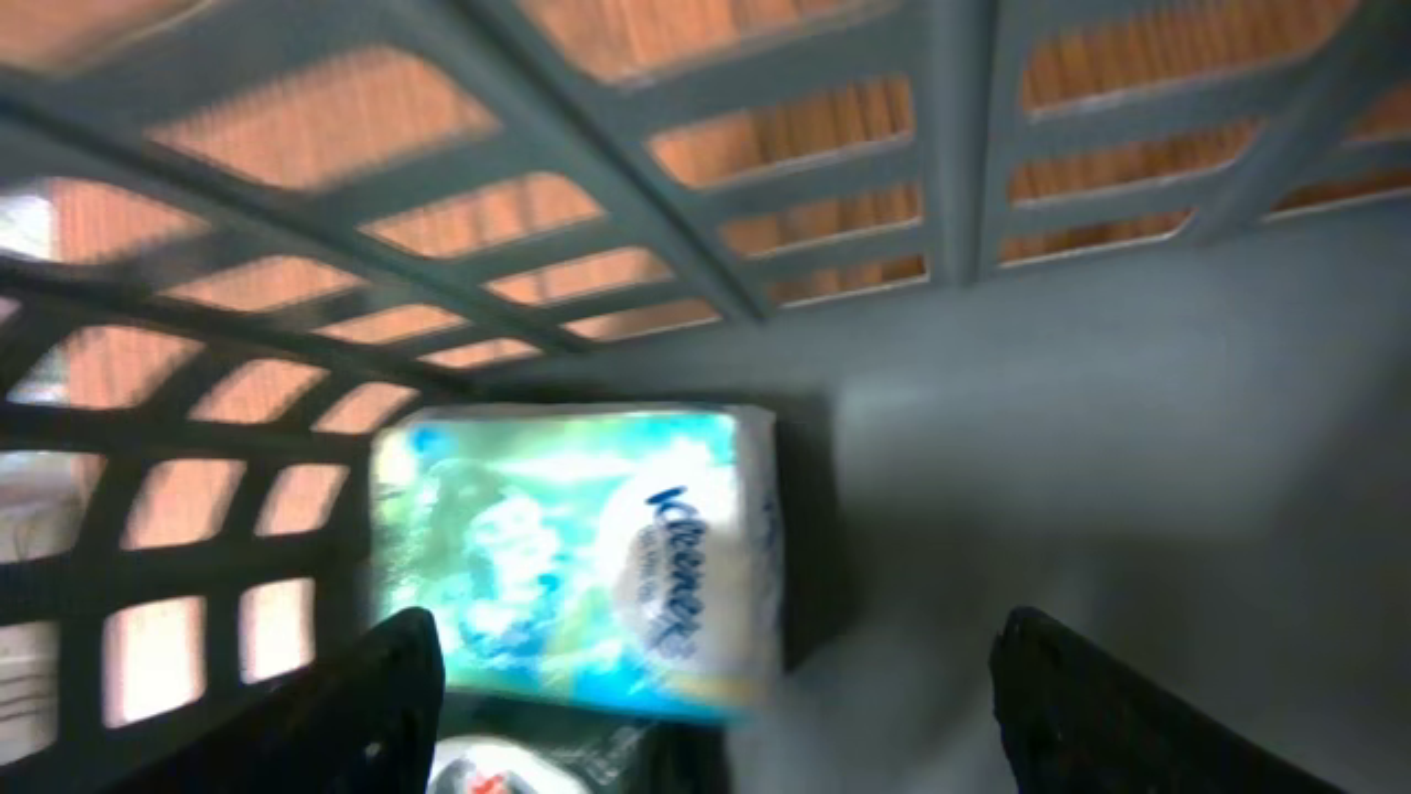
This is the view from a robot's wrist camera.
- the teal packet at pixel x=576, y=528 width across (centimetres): 5.3
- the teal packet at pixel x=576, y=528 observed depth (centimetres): 12.5
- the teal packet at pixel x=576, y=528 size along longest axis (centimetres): 7.9
